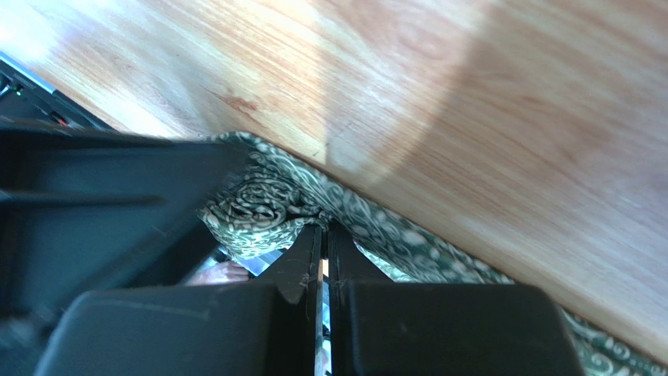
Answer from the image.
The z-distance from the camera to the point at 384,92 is 71 millimeters.
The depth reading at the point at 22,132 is 105 millimeters.
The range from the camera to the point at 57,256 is 103 millimeters.
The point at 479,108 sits 60 millimeters from the camera.
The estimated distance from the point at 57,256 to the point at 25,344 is 25 millimeters.
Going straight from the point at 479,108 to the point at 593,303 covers 68 millimeters.
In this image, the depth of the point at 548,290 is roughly 96 millimeters.
